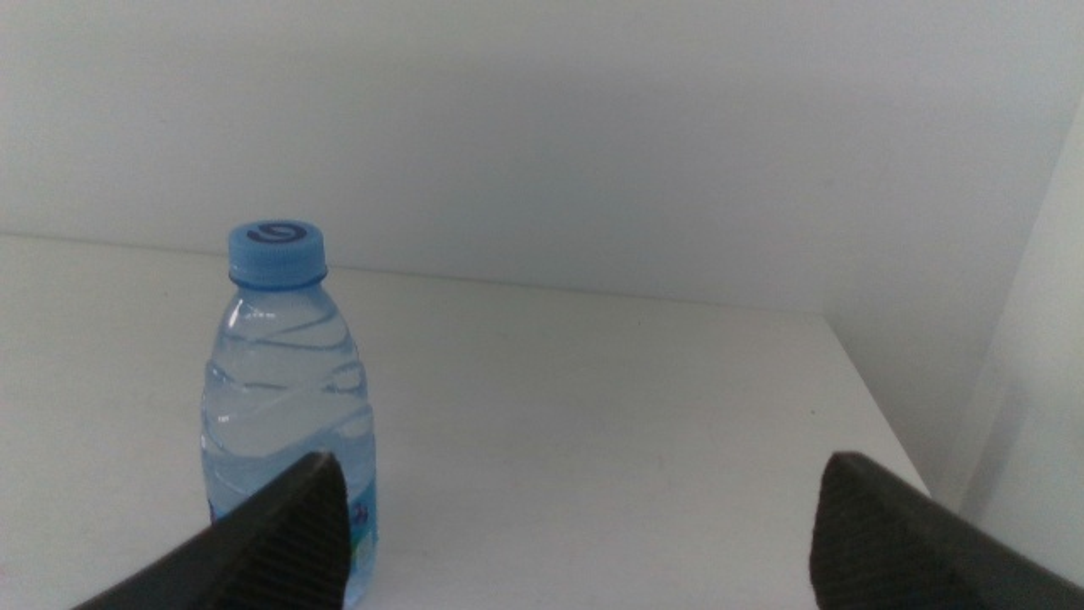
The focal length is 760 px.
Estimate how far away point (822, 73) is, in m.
0.573
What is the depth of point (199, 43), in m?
0.589
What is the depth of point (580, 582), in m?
0.354
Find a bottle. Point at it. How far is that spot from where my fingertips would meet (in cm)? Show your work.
Where the fingertips would meet: at (577, 515), depth ≈ 11.9 cm
Bottle: at (288, 409), depth ≈ 27.5 cm
Forward = object depth − fingertip depth = 27.5 − 11.9 = 15.6 cm
Right of the fingertips ≈ -9.4 cm
Down from the fingertips ≈ 0.4 cm
Straight-line distance = √(forward² + right² + down²) = √(15.6² + (-9.4)² + 0.4²) = 18.2 cm
